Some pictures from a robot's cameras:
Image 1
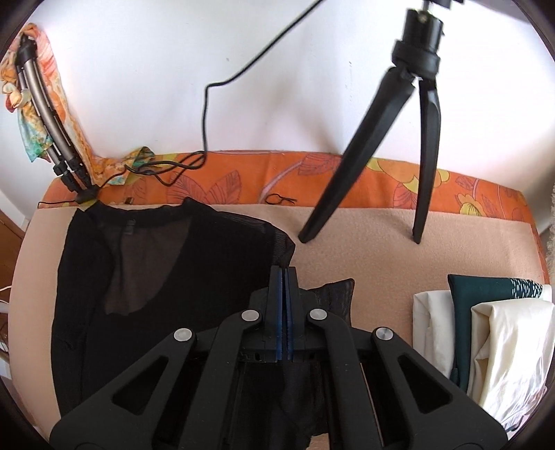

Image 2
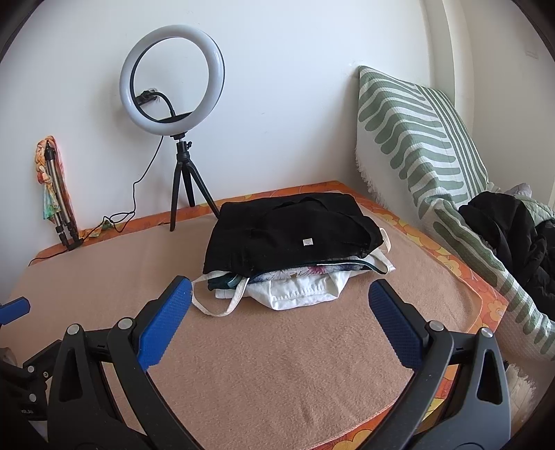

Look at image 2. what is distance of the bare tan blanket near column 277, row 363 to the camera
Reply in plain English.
The depth is 20.5 cm.
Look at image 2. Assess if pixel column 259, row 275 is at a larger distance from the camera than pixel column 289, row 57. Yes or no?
no
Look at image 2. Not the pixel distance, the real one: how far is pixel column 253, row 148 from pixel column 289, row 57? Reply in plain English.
30.0 cm
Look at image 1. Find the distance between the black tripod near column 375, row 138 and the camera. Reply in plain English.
Approximately 12.2 cm.
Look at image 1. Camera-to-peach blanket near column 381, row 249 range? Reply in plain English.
I'd say 19.3 cm.
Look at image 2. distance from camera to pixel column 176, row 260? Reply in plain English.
Maybe 37.3 cm.
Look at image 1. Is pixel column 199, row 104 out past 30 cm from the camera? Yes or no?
no
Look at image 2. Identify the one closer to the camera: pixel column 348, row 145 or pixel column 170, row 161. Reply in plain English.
Pixel column 170, row 161 is closest.
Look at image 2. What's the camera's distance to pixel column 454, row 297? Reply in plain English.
Its depth is about 24.8 cm.
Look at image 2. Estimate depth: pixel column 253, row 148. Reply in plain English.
Maybe 58.6 cm.
